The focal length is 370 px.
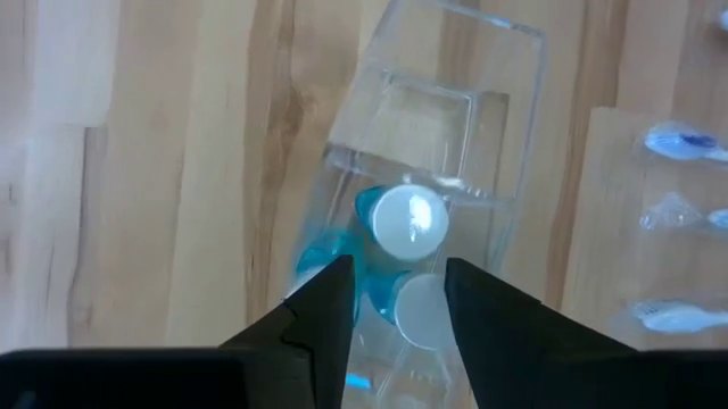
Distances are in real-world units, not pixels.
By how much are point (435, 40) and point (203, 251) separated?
207mm

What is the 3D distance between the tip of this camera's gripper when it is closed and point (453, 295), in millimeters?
18

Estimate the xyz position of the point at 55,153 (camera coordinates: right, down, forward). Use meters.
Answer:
(-0.210, -0.036, 0.245)

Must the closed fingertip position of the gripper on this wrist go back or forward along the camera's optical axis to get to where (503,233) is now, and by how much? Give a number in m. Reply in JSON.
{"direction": "forward", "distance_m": 0.125}

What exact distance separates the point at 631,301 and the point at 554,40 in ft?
0.577

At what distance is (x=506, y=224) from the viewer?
0.770 feet

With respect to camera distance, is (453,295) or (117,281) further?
(117,281)

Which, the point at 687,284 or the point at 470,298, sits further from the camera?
the point at 687,284

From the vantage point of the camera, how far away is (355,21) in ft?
0.809

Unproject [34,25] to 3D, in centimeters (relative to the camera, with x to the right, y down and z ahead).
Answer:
(-22.8, -12.5, 25.0)

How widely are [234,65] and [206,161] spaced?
2.67 inches

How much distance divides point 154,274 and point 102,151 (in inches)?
3.54

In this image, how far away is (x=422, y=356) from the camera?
0.755ft

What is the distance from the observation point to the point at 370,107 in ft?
0.794

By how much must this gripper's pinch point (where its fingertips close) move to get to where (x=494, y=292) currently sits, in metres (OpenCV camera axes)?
(0.018, 0.000, -0.029)

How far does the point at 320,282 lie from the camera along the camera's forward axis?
8.6 cm

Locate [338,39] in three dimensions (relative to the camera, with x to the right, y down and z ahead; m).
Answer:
(-0.019, -0.113, 0.246)

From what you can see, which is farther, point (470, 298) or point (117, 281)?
point (117, 281)

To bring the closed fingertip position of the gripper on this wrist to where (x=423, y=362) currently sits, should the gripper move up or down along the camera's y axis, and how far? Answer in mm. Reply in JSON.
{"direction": "down", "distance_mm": 79}

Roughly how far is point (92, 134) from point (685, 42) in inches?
15.67

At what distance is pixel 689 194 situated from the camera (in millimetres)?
232

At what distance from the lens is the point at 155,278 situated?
0.777 ft

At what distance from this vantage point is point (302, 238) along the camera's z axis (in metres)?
0.230

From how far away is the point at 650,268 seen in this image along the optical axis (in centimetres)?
23.0

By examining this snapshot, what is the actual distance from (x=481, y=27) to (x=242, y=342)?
0.832ft
